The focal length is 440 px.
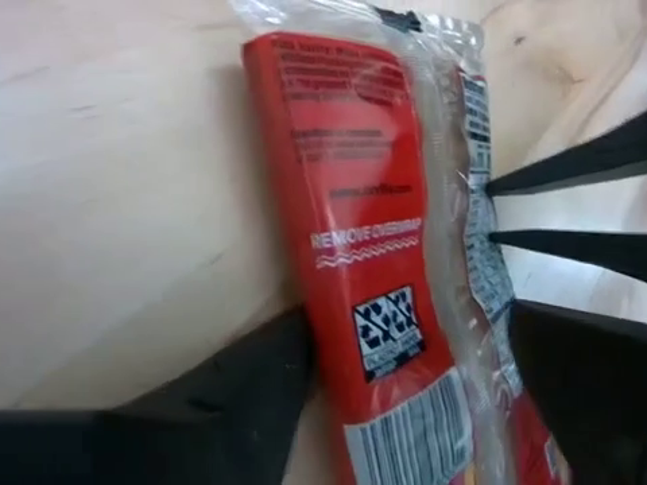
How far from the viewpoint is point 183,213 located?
0.267 ft

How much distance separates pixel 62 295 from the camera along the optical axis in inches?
2.84

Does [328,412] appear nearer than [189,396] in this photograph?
No

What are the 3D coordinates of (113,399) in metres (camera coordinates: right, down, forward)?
(-0.034, 0.026, 0.074)

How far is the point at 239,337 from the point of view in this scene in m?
0.085

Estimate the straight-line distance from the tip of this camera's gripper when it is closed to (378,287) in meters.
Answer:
0.022

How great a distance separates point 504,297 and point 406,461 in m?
0.060

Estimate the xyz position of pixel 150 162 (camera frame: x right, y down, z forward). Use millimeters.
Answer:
(-29, -14, 78)

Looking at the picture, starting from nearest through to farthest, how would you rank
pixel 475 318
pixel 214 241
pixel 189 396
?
pixel 189 396 → pixel 214 241 → pixel 475 318

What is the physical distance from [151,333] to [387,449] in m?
0.054

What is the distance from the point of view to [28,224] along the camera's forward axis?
70mm

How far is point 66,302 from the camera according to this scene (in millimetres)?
72

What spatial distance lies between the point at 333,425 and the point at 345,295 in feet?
0.097

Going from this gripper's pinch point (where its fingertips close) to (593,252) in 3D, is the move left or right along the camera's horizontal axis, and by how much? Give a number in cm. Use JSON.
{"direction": "right", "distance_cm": 5.9}

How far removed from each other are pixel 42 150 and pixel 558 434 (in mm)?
103

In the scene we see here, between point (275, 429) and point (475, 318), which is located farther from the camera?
point (475, 318)

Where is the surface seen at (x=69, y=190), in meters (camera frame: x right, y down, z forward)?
(-0.040, -0.008, 0.073)

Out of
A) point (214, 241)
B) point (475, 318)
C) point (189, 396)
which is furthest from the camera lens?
point (475, 318)

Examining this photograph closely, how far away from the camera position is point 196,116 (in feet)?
0.270

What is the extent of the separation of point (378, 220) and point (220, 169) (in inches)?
1.32

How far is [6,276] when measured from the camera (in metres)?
0.069

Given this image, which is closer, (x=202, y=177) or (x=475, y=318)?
(x=202, y=177)

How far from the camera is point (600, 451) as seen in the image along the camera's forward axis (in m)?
0.065

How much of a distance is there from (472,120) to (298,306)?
75 millimetres

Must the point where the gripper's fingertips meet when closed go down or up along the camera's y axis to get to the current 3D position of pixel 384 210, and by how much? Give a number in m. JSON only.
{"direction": "up", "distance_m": 0.027}

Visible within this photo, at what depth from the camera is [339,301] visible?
0.086 metres

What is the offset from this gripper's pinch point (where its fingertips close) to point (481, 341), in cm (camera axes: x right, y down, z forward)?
(2.3, 0.7, 0.9)
